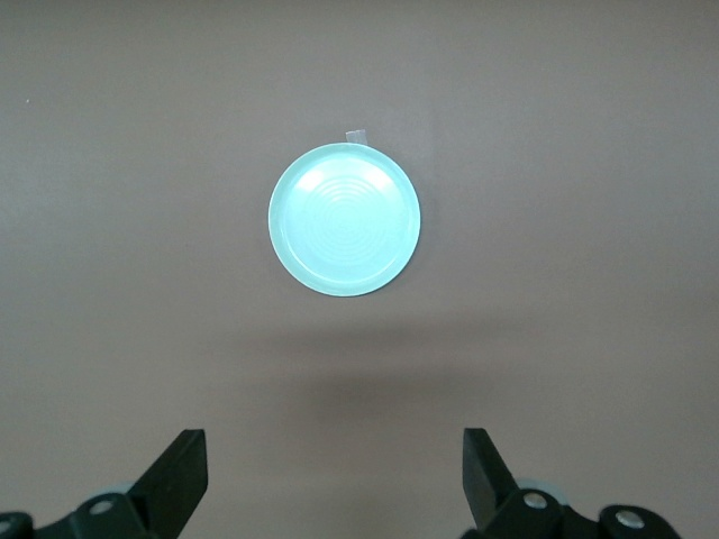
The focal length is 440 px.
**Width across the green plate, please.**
~18.7cm

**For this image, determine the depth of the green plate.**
~53.5cm

